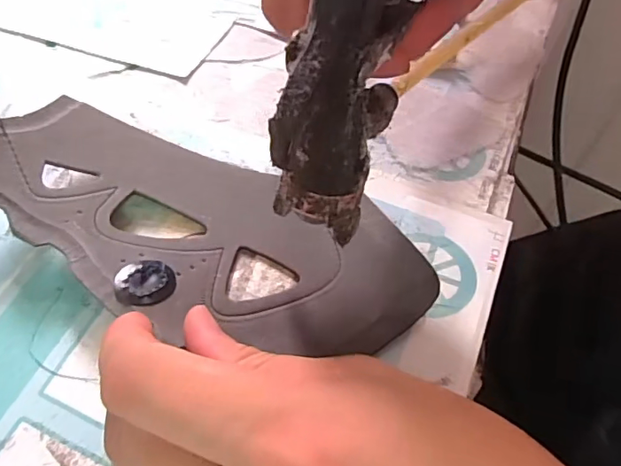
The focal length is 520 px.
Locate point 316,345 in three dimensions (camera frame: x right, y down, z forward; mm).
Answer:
(2, 43, 200)

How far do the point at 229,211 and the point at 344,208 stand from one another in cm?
7.0

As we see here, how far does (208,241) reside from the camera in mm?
224

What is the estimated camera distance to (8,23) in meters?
0.307

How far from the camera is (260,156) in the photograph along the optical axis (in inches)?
10.16

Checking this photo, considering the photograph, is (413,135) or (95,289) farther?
(413,135)

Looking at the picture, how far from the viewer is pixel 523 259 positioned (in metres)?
0.499

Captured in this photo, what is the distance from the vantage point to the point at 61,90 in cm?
27.9

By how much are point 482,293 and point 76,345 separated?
6.54 inches

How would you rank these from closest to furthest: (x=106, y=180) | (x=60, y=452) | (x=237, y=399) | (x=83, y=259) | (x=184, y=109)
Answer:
(x=237, y=399)
(x=60, y=452)
(x=83, y=259)
(x=106, y=180)
(x=184, y=109)

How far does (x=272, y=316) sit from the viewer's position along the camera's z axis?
0.680ft

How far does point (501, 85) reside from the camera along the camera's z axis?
0.299 metres

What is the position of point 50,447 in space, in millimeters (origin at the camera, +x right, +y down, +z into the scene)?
(-92, 76, 176)

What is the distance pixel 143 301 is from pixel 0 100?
0.164 metres

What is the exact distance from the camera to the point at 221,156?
259mm

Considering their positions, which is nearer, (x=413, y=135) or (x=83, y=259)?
(x=83, y=259)

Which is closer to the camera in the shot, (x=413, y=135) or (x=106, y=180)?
(x=106, y=180)

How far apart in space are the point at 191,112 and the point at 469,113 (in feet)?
0.479

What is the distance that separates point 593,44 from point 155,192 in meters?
0.730

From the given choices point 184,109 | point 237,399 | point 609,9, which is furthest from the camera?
point 609,9

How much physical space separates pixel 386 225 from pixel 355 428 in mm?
123

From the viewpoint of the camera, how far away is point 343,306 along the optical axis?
0.690 feet

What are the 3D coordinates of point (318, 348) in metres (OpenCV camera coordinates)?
(0.003, 0.044, 0.200)
